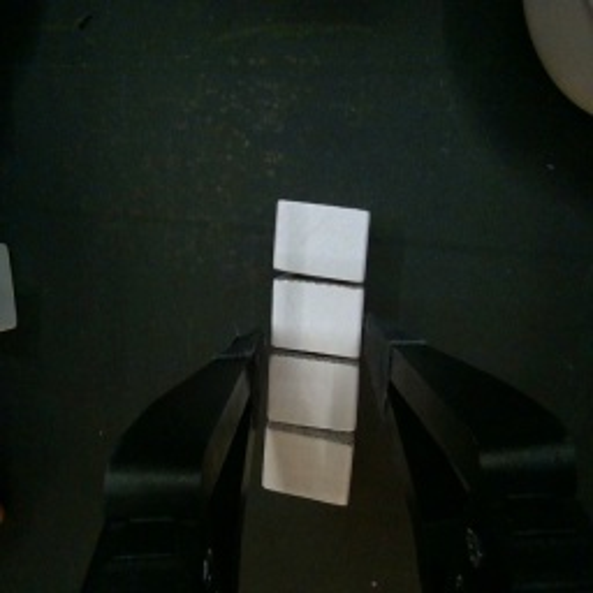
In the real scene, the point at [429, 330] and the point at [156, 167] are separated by 15.0 cm, point to point.
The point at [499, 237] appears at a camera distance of 16.3 cm.
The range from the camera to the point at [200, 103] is 18.2 cm.
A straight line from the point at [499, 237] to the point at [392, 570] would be 13.2 cm long.
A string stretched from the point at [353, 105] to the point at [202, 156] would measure 7.7 cm.
